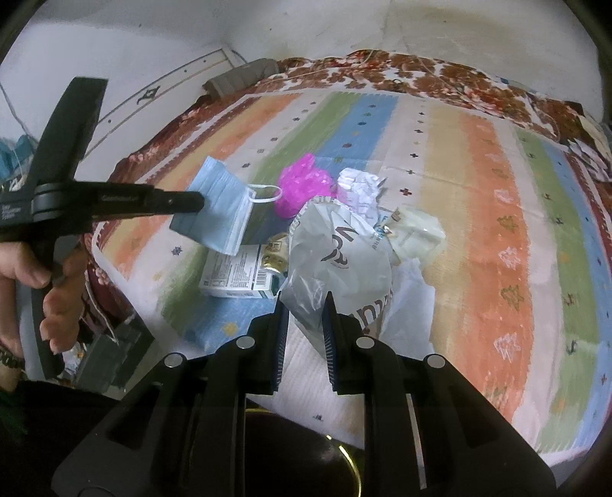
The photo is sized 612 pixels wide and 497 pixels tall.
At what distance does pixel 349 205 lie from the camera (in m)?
0.32

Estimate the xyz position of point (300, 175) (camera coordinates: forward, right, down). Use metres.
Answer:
(0.326, -0.004, -0.094)

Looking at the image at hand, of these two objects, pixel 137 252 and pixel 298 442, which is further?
pixel 137 252

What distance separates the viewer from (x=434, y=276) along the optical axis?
25.7cm

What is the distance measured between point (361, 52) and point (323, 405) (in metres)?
1.24

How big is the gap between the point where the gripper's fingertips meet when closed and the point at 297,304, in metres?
0.01

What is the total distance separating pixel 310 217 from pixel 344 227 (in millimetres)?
30

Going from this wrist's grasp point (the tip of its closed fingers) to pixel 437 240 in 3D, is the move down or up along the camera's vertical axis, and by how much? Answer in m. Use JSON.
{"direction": "up", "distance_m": 0.038}

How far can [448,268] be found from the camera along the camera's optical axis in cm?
25.9

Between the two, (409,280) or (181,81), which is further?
(181,81)

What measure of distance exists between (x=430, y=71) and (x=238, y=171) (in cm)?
84.7

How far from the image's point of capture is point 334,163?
431mm

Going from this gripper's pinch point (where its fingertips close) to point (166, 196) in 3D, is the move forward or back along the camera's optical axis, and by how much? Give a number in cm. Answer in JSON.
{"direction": "forward", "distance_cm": 2.4}

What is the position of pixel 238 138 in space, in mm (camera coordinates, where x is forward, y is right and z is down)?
(592, -181, -287)

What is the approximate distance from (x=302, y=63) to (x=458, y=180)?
0.99 m

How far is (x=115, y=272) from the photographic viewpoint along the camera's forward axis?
397 millimetres

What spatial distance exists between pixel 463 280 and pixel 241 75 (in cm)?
121.7

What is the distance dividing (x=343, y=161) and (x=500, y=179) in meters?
0.33

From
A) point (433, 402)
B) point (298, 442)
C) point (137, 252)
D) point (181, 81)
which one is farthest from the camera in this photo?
point (181, 81)

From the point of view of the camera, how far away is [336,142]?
479 millimetres

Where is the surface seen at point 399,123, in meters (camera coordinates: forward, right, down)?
(0.490, 0.233, -0.289)

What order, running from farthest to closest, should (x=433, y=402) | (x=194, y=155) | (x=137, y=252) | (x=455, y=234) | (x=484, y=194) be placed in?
(x=194, y=155), (x=137, y=252), (x=484, y=194), (x=455, y=234), (x=433, y=402)

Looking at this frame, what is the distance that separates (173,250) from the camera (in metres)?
0.38

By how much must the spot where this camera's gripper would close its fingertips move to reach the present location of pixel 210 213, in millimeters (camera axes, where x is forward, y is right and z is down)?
(74, -86, -63)

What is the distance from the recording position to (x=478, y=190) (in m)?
0.32

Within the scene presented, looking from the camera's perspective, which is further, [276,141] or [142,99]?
[142,99]

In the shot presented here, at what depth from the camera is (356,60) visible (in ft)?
2.68
